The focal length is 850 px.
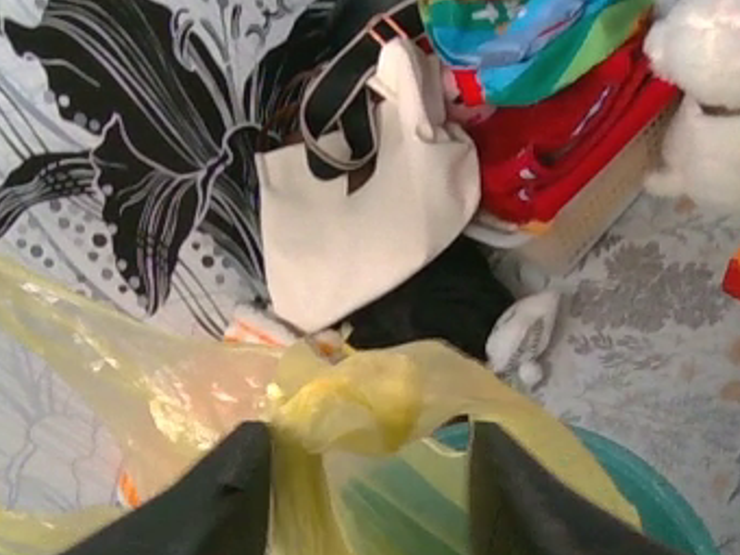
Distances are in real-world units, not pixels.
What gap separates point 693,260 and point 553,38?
24.1cm

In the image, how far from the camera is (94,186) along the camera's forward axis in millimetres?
865

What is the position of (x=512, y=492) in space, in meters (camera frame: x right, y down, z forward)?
(0.018, 0.027, 0.103)

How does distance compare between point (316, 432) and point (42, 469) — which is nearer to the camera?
point (316, 432)

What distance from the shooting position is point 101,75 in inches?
33.25

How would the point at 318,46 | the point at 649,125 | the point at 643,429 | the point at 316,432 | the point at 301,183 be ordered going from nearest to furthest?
the point at 316,432 → the point at 643,429 → the point at 649,125 → the point at 301,183 → the point at 318,46

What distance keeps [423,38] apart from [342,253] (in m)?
0.229

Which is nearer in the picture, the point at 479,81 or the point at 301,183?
the point at 479,81

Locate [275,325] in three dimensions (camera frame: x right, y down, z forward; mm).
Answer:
(-104, 53, 930)

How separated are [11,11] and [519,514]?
810mm

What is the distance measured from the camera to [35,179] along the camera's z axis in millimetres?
825

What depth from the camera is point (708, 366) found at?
691 mm

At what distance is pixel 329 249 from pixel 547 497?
807 millimetres

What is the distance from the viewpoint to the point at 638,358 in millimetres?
734

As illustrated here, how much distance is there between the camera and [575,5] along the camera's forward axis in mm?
810

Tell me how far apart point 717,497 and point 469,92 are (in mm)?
425

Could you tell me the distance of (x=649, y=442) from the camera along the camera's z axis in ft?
2.211

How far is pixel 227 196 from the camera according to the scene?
0.968 m

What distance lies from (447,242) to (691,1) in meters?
0.284

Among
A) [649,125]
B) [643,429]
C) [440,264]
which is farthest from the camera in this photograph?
[440,264]

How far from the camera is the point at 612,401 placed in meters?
0.719

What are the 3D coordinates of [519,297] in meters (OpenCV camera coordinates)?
(0.150, 0.020, 0.853)

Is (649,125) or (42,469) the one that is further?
(42,469)
